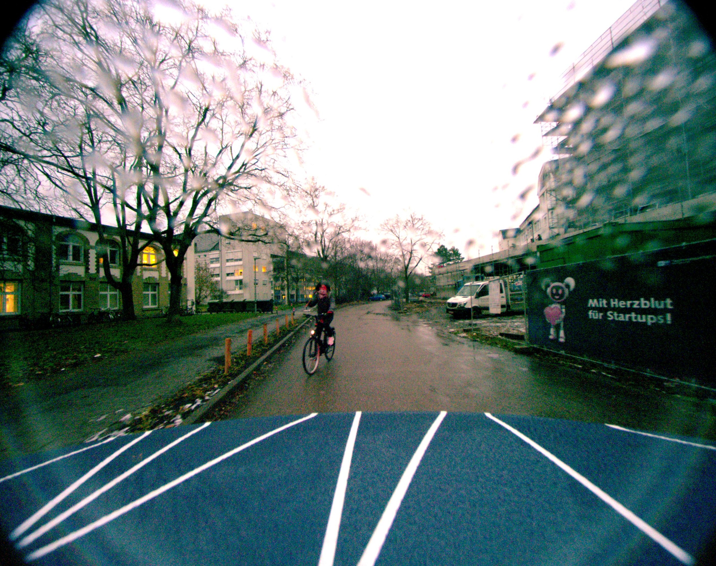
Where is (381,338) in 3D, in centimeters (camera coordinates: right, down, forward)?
(84, 206, 982)

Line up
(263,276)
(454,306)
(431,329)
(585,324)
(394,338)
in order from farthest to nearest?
(263,276)
(454,306)
(431,329)
(394,338)
(585,324)

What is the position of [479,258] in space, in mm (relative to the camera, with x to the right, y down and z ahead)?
(15942, -3590, 33418)

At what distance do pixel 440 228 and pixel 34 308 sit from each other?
32875 mm

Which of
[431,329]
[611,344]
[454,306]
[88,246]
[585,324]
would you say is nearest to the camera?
[611,344]

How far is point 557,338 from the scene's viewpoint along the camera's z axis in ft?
17.0

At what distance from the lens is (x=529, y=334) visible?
6.04 metres

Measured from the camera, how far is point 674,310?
3.35 meters

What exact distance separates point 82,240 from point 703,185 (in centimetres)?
4330

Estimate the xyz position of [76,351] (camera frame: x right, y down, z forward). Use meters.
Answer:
(-8.61, 2.01, 7.65)

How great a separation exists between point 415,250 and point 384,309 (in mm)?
7058

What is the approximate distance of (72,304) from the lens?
813 inches

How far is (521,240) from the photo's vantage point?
74788 millimetres

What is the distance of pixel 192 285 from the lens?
26492 millimetres

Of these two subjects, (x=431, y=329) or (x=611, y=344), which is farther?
(x=431, y=329)

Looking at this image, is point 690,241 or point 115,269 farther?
point 115,269

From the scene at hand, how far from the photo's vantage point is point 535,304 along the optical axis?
582 centimetres

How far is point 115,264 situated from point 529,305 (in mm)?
28751

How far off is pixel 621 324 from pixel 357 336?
26.1 ft

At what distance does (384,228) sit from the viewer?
27.8m

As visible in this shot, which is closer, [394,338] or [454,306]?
[394,338]

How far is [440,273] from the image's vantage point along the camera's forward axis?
149 ft

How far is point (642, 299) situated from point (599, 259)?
81.7 inches
